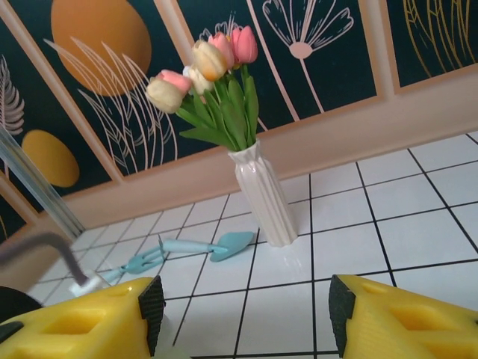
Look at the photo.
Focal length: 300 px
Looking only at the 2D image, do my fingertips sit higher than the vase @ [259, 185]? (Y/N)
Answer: N
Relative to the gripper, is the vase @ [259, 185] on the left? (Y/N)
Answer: N
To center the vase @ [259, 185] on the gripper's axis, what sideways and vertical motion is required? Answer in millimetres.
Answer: right by 27 / down by 125
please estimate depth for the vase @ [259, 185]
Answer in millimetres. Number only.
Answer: 435
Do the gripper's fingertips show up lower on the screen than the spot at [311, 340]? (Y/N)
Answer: N
